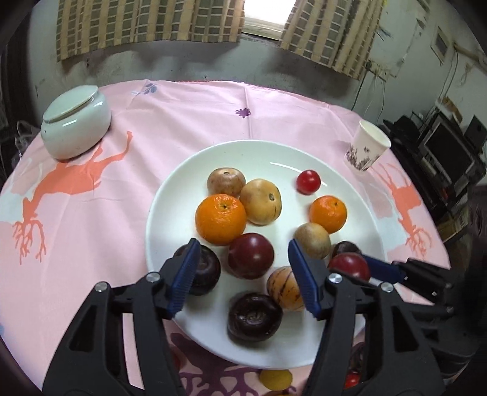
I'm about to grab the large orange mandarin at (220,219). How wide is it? Best guess: 4.5 centimeters.
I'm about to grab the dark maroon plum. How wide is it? Best guess: 3.8 centimeters.
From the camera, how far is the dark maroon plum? Roughly 13.6 centimeters.
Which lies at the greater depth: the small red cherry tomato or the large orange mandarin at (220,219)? My answer is the small red cherry tomato.
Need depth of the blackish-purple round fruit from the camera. It's 11.6 centimeters away.
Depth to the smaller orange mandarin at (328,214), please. About 18.5 centimeters from the camera.
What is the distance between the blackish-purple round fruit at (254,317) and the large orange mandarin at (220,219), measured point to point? Looks like 8.3 centimeters.
